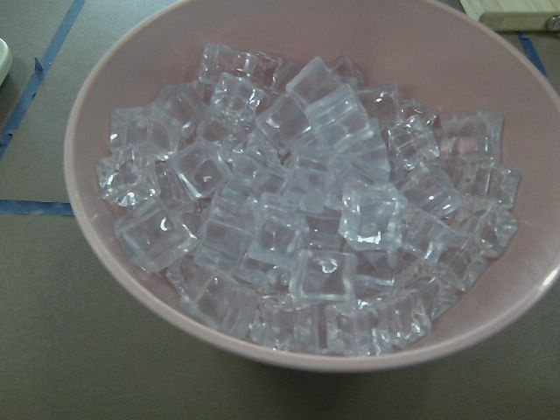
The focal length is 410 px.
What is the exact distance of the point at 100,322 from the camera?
214mm

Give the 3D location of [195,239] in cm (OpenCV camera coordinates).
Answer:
(-3.7, 1.2, 17.7)

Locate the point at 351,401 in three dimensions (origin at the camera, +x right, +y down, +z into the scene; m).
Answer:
(0.034, 0.091, 0.196)

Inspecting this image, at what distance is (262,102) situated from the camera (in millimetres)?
220

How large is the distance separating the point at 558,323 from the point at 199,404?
0.19 metres

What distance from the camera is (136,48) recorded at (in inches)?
7.74

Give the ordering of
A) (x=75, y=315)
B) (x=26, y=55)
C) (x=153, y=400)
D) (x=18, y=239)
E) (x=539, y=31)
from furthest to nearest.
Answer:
(x=539, y=31)
(x=26, y=55)
(x=18, y=239)
(x=75, y=315)
(x=153, y=400)

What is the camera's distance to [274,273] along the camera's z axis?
176 millimetres

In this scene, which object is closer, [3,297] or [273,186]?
[273,186]

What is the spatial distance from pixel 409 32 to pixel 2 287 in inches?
10.34

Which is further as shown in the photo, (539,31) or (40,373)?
(539,31)

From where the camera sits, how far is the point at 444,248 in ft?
0.58

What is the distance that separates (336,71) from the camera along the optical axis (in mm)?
238

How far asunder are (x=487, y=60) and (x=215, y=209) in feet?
0.50

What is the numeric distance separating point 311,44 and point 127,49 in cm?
10.4

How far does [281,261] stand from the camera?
0.18 m

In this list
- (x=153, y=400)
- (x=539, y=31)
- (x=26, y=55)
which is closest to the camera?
(x=153, y=400)

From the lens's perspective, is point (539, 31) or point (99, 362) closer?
point (99, 362)

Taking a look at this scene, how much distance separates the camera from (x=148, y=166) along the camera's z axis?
18.0cm

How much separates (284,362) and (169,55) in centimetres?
16.6

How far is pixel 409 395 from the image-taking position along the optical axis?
198 mm

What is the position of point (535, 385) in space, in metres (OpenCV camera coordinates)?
(0.127, 0.087, 0.202)

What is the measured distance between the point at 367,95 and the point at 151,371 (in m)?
0.18
